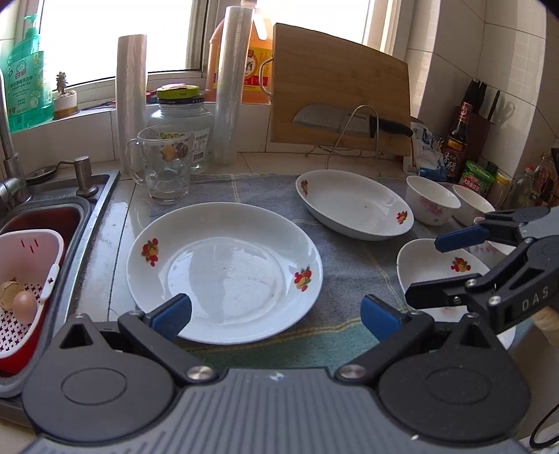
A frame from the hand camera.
[request] How do pixel 137,99 and pixel 334,269 compare, which is closer to the camera?
[reply] pixel 334,269
[request] how far is pixel 104,310 from pixel 340,339 in real life
(Unit: cm) No need to be exact.
[reply] about 22 cm
[request] How far apart, point to point, are pixel 308,117 and pixel 334,269 in cm? No need to be exact.
[reply] about 31 cm
[request] Along the viewing direction, how far away is pixel 374,314 in cm? No need to be exact.
[reply] about 12 cm
[request] Ranking pixel 308,117 and pixel 340,339 by distance from the camera, which comes out farther?
[reply] pixel 308,117
[request] Would you say pixel 240,354 sits under 40 cm away from the camera?
[reply] yes
[request] Quick one: depth of pixel 104,310 in cm? No need to be exact.
[reply] about 20 cm
